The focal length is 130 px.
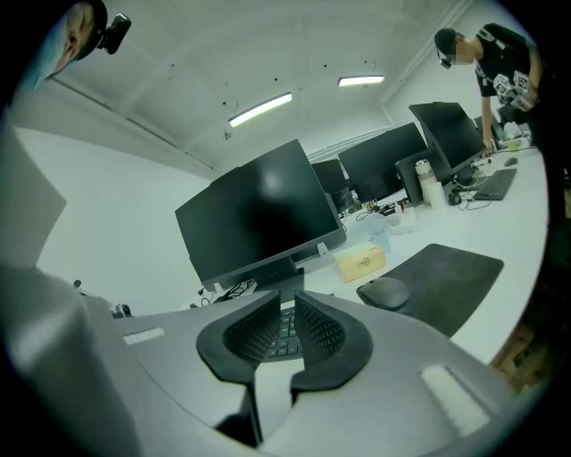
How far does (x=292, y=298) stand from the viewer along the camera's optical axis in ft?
1.141

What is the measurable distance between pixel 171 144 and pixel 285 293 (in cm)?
356.0

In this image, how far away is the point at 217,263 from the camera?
427 millimetres

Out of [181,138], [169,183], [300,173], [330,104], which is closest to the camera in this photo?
[300,173]

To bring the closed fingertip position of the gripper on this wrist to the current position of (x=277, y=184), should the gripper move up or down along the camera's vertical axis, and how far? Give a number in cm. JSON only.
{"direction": "up", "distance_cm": 17.5}

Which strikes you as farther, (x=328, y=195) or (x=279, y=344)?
(x=328, y=195)

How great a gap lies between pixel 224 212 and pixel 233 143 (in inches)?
137.24

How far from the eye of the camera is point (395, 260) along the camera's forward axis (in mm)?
294

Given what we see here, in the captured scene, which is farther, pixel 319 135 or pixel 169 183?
pixel 319 135

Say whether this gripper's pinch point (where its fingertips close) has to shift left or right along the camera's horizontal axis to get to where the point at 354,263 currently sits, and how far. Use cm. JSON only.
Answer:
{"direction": "right", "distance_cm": 17.6}

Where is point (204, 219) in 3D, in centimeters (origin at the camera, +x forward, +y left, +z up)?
(42.7, 28.5, 2.2)

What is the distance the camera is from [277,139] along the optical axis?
3.028 metres

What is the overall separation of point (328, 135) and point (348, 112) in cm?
94.0

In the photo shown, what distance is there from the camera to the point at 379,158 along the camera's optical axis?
26.97 inches

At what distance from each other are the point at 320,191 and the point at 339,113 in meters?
3.837

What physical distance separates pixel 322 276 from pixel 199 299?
2.231 ft

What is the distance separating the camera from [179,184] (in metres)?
2.031

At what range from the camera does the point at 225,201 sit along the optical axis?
0.413 metres

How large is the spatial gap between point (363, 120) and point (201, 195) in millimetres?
4112

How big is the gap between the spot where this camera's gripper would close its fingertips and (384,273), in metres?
0.302

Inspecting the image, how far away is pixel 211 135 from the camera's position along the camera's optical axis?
2.459 meters

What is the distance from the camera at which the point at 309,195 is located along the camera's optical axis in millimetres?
379

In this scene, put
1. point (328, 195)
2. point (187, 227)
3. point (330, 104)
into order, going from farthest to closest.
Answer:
1. point (330, 104)
2. point (328, 195)
3. point (187, 227)

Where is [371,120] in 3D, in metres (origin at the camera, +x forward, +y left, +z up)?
(2.637, -2.221, 2.757)

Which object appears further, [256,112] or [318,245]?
[256,112]

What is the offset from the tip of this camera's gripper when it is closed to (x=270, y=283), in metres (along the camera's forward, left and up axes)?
(0.378, 0.053, -0.167)

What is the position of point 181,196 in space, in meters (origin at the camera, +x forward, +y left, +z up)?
(1.979, 1.830, 0.499)
